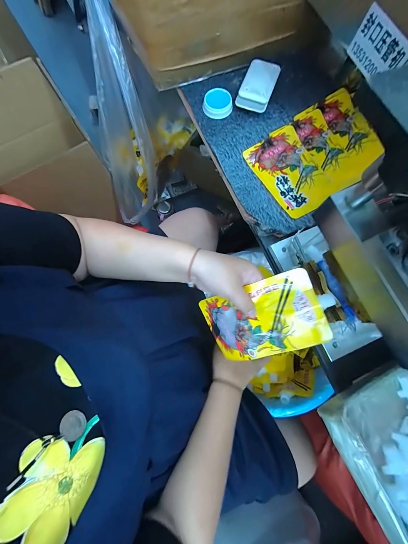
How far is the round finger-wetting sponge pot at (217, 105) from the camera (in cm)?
45.8
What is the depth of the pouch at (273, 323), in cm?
33.3
